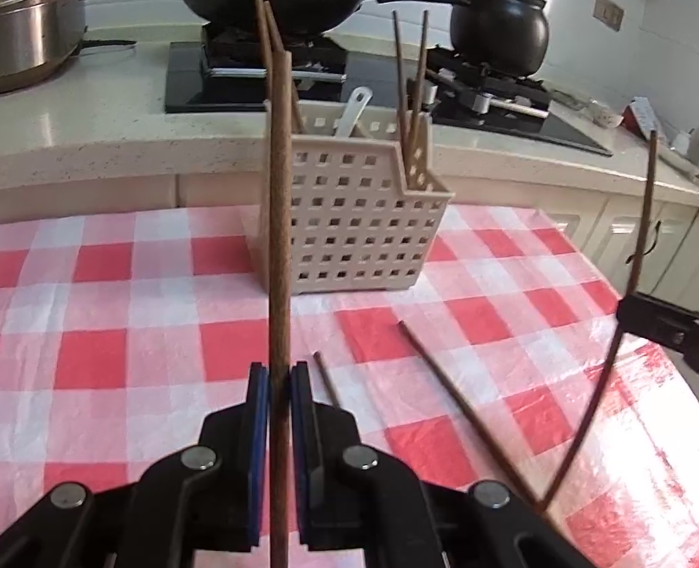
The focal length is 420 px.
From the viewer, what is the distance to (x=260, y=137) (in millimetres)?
385

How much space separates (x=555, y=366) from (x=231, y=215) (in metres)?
0.367

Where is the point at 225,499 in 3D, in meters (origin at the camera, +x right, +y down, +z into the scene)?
(-0.021, 0.039, 0.067)

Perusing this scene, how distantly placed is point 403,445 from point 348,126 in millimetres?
254

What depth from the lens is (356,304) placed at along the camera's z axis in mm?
375

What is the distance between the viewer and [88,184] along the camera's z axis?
0.363 m

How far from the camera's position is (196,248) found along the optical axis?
386mm

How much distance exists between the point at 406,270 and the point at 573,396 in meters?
0.199

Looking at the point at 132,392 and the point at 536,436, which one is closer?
the point at 132,392

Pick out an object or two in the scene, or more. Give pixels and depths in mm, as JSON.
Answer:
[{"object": "white spoon handle", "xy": [355, 107], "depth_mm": 337}, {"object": "cream perforated basket", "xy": [349, 225], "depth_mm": 333}, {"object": "checked bench", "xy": [117, 301], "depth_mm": 315}]

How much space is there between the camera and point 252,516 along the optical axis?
6.6cm

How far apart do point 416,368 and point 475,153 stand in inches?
11.52

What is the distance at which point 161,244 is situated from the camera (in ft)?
1.249

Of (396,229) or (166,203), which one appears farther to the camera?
(166,203)

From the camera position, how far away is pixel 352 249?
348 millimetres

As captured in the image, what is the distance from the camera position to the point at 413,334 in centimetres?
35.9

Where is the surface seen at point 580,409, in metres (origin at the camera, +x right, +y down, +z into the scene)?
(0.214, 0.112, 0.332)

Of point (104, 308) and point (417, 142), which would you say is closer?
point (104, 308)
